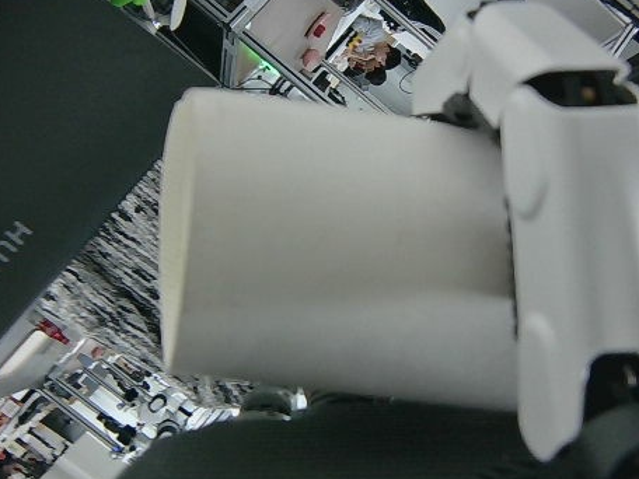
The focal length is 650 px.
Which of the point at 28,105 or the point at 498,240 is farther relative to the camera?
the point at 28,105

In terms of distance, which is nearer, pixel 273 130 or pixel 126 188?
pixel 273 130

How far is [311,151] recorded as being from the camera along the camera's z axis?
0.108 meters

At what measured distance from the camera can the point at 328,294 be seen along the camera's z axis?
105 mm

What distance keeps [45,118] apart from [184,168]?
1.849 ft

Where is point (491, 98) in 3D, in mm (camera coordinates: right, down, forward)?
(27, -22, 102)

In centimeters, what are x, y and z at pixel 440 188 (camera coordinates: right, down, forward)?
(2.0, -0.9, 10.8)

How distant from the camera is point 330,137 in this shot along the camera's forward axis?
0.110 meters

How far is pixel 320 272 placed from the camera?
0.342ft

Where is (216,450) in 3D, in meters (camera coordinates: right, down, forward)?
(-0.016, 0.033, 0.105)

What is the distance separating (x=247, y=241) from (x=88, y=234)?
1.778 ft

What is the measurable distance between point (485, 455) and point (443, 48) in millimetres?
75

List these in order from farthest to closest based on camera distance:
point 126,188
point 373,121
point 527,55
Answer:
point 126,188 → point 373,121 → point 527,55

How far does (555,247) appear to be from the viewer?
84mm

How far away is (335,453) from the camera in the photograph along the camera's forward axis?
0.101m

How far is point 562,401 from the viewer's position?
83mm

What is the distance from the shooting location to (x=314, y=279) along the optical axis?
105 mm

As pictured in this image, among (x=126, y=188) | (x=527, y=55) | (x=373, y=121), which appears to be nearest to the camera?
(x=527, y=55)

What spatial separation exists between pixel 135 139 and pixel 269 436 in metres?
0.546

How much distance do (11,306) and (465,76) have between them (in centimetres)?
58.0

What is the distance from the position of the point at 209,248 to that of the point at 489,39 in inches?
2.24

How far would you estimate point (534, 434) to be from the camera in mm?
88

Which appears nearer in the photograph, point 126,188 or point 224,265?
point 224,265
